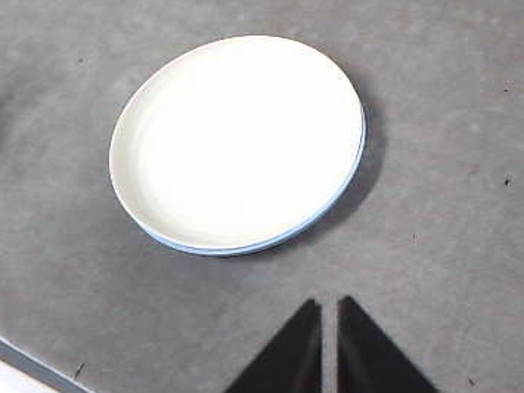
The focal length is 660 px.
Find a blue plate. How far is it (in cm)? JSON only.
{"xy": [352, 155], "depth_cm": 50.2}
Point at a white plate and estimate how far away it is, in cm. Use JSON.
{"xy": [233, 141], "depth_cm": 54.6}
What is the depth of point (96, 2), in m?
0.711
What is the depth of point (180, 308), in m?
0.479
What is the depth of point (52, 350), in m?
0.480
